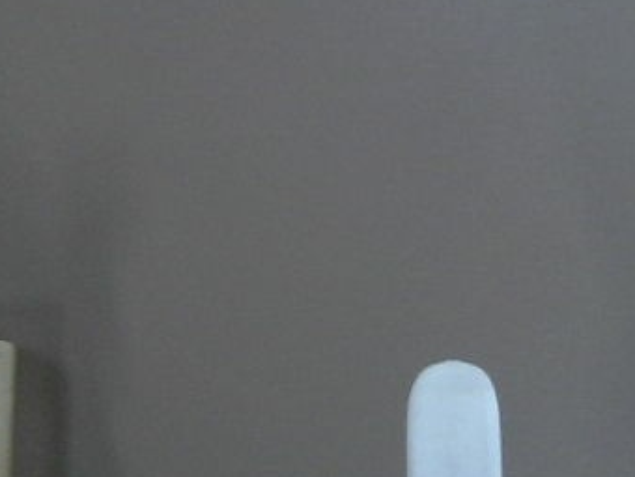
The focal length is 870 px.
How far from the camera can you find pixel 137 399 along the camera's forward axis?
0.868ft

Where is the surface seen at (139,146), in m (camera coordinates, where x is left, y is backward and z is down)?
(0.054, -0.271, -0.028)

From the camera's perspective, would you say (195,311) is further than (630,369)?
No

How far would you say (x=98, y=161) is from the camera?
269mm

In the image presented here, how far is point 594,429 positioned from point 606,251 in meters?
0.060

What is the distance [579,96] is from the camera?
0.296m

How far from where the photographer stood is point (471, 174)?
28.7cm

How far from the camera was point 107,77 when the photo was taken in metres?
0.272

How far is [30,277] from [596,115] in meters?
0.192

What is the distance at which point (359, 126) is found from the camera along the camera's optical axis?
0.928 ft

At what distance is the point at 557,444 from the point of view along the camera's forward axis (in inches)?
11.17

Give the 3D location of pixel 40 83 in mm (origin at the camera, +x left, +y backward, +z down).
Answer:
(83, -269, -47)

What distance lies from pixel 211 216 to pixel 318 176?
0.117 ft

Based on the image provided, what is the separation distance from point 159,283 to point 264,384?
0.044 metres

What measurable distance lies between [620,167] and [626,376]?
0.072 m

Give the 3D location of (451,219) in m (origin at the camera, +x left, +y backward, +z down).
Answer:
(-0.044, -0.285, -0.006)

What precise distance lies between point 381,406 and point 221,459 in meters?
0.051

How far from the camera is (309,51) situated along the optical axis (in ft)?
0.927

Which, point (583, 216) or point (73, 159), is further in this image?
point (583, 216)

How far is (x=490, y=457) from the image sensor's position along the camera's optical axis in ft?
0.517

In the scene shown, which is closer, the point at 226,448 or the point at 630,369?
the point at 226,448
